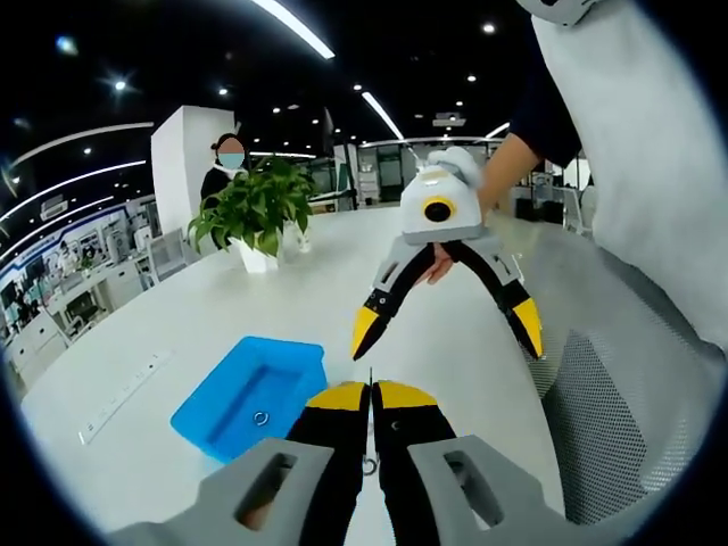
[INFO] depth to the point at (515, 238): 339.1 cm
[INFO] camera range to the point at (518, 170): 26.5 cm
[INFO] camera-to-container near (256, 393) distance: 25.1 cm
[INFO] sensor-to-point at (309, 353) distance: 25.9 cm
